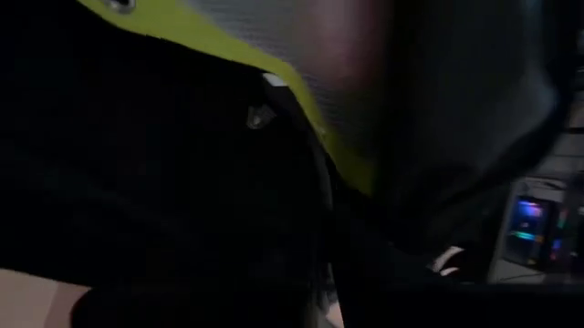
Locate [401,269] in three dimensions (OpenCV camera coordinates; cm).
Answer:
(2.2, 2.1, 6.1)

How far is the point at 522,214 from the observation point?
2.193 m

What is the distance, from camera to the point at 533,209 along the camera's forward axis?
7.073 ft

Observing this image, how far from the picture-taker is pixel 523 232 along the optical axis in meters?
2.162

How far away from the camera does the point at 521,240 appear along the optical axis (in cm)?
215.7

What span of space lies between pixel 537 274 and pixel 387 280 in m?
2.719

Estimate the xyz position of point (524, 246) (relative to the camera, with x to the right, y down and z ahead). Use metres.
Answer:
(1.682, 0.594, 2.141)

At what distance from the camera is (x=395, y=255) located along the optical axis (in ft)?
0.222

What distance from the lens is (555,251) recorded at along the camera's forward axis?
2.016 m

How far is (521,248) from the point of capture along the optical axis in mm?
2148

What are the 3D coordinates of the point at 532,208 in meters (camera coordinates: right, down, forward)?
(1.759, 0.317, 2.162)

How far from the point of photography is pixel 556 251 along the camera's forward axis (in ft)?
6.604

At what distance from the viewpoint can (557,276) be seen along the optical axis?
1976mm
